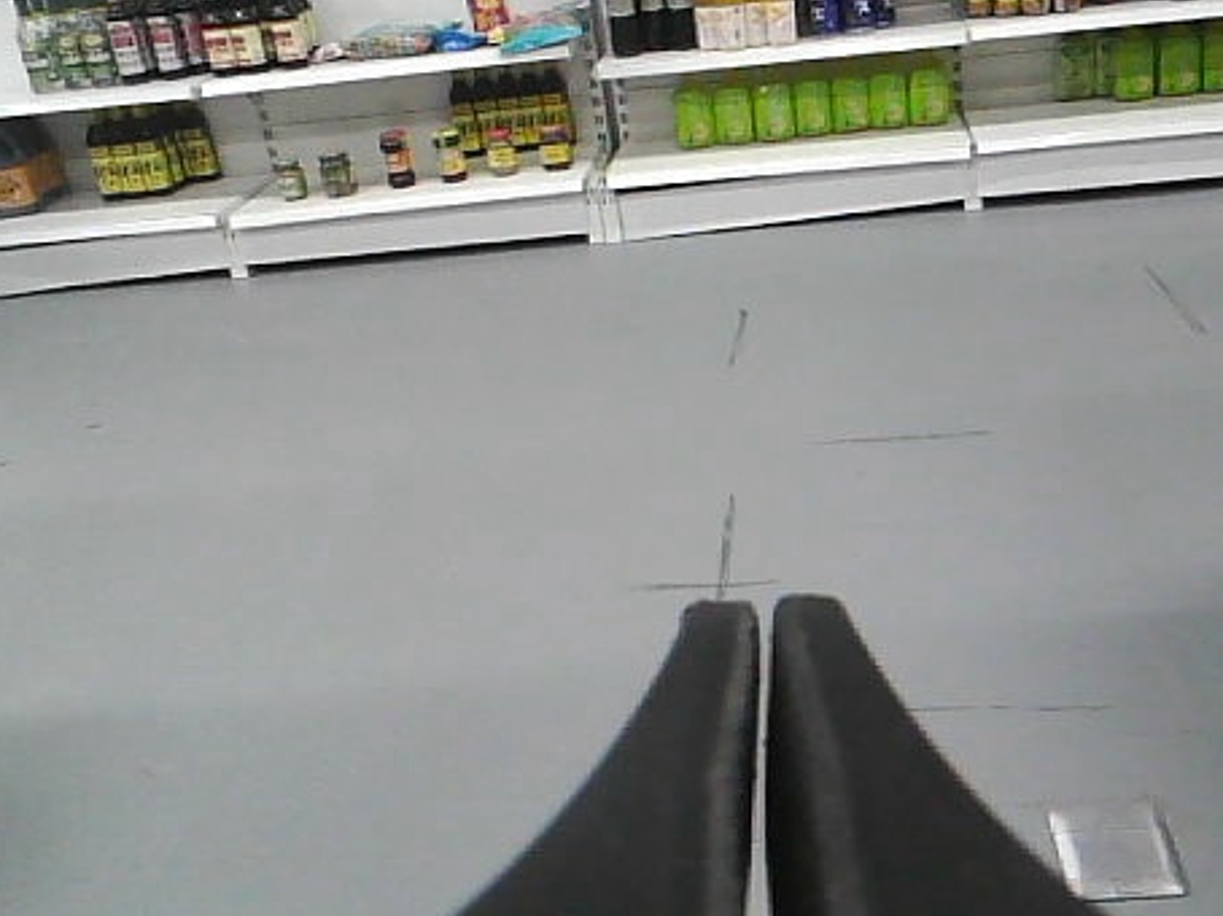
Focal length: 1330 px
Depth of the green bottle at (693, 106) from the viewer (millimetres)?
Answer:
Somewhere near 3363 millimeters.
